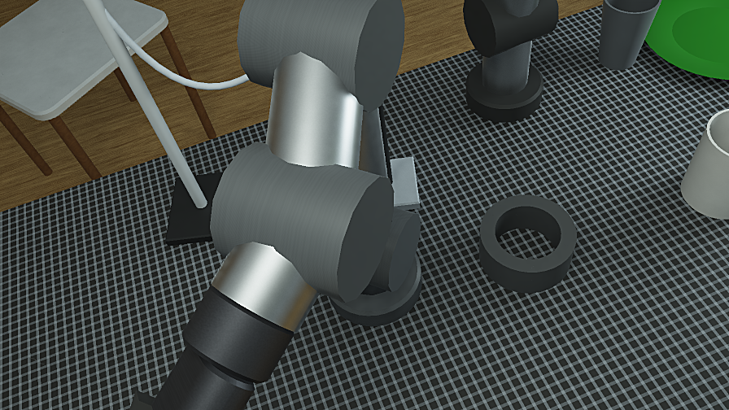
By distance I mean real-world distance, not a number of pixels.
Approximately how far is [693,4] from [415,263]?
66.7 centimetres

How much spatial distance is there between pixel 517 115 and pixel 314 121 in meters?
0.541

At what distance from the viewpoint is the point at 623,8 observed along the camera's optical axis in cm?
92.8

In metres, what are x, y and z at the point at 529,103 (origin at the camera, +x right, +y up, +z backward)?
(0.234, 0.144, -0.887)

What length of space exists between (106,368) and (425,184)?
46.6cm

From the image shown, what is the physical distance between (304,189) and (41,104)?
133.7 centimetres

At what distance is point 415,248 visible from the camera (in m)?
0.712

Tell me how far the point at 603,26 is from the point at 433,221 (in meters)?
0.392

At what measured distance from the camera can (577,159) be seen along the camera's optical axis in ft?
2.801

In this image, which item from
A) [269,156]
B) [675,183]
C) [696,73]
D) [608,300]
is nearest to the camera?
[269,156]

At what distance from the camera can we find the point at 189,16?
2.438m

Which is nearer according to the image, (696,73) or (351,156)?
(351,156)

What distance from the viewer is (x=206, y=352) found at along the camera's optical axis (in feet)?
1.293

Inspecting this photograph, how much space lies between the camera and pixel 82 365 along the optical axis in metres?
0.754

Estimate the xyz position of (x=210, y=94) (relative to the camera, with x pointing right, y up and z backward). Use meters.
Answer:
(-0.529, 0.378, -2.145)

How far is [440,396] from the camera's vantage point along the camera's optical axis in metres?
0.680

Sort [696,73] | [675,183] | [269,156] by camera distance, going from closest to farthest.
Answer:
[269,156]
[675,183]
[696,73]

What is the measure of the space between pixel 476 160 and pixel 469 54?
8.88 inches

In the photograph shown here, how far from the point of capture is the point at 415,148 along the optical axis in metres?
0.901

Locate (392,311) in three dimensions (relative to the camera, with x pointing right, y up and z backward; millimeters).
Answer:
(32, -123, -716)

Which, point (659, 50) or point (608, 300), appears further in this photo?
point (659, 50)

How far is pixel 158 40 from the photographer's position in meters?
2.369
